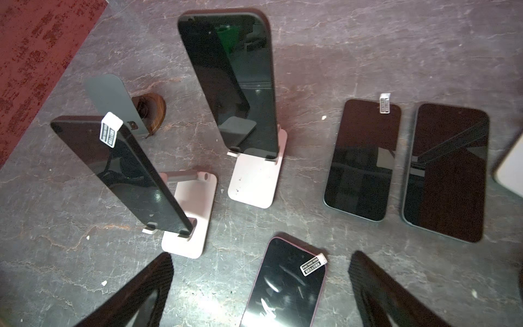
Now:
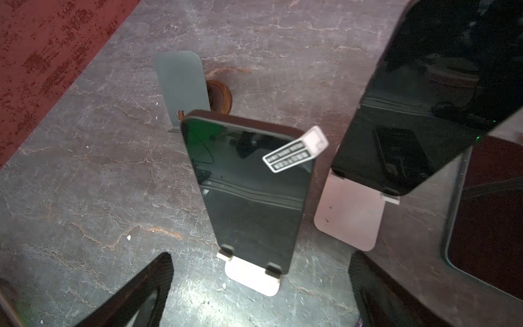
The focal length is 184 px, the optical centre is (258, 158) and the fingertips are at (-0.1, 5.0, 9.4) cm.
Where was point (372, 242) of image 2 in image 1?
[271, 200]
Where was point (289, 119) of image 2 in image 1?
[211, 115]
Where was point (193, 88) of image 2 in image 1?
[122, 103]
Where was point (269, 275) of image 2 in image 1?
[181, 237]
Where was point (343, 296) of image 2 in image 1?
[252, 247]
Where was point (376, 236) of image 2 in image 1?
[273, 194]
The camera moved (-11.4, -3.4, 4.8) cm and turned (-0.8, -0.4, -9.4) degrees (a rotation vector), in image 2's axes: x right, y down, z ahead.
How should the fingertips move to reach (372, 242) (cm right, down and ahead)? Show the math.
Same point in image 1: (271, 200)
Lens distortion: small
Corrected for the turn = (271, 200) rotated by (0.8, 0.4, 9.4) degrees = (265, 199)
Shift in x = 265 - 372 = -107 px
Pixels from centre = 265 - 258 = 7 px
Depth = (focal length * move right - pixels from centre * move ahead) / shift = (184 * (-11.4) - 7 * 4.8) / (-107) = (-2097.6 - 33.6) / (-107) = -2131.2 / (-107) = 19.9 cm
Right of the camera ≈ 12.4 cm
Down from the camera ≈ 8.5 cm
Offset = (right, down, depth) - fingertips = (12.4, 8.5, 19.9) - (-0.1, 5.0, 9.4) = (12.5, 3.5, 10.5) cm
Would the fingertips close on that exact spot? no
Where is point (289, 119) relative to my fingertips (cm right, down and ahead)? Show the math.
Same point in image 1: (211, 115)
Lens distortion: small
Corrected for the turn = (211, 115) rotated by (0.8, 0.4, 9.4) degrees = (220, 105)
Shift in x = 220 - 289 = -69 px
Pixels from centre = 220 - 258 = -38 px
Depth = (focal length * move right - pixels from centre * move ahead) / shift = (184 * (-11.4) - (-38) * 4.8) / (-69) = (-2097.6 - (-182.4)) / (-69) = -1915.2 / (-69) = 27.8 cm
Right of the camera ≈ 4.6 cm
Down from the camera ≈ -5.5 cm
Offset = (right, down, depth) - fingertips = (4.6, -5.5, 27.8) - (-0.1, 5.0, 9.4) = (4.7, -10.5, 18.4) cm
Would the fingertips close on that exact spot? no
